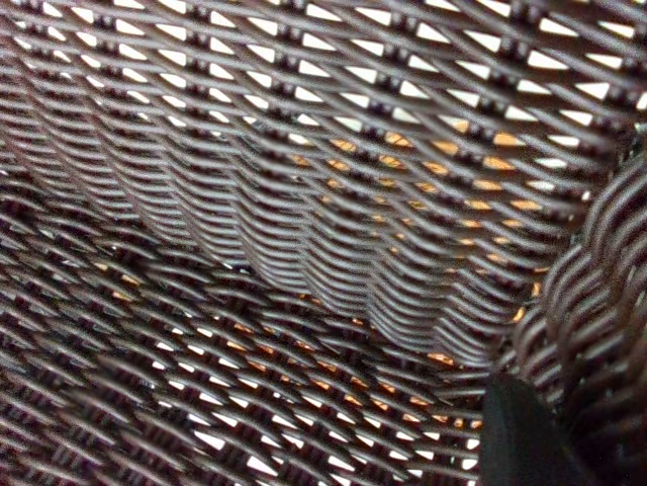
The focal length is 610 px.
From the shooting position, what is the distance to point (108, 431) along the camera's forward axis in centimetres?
21.0

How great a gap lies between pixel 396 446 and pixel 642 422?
0.339 ft

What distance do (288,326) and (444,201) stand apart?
3.24 inches

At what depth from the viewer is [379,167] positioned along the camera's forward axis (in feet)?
0.539

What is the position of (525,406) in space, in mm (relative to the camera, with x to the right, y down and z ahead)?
(36, 27, 106)

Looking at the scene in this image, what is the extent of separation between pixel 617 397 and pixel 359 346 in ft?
0.355

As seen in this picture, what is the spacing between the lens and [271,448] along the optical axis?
204 millimetres

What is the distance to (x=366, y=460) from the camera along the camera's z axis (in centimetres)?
19.9

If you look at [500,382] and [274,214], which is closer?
[500,382]

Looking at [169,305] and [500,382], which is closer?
[500,382]

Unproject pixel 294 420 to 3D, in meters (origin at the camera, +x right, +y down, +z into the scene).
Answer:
(-0.008, 0.058, 0.207)

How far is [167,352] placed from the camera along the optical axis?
0.725ft

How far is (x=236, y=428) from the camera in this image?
207mm

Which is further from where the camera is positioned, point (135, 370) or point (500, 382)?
point (135, 370)

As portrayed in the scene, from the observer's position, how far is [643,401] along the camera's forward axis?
0.108m

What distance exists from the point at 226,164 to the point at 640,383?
0.124m

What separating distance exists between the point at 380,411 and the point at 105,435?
9.3cm

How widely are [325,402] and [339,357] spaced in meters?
0.016

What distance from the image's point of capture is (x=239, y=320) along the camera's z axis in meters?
0.223

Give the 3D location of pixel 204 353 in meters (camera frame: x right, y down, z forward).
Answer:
(-0.040, 0.038, 0.220)

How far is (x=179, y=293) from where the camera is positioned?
23.0cm
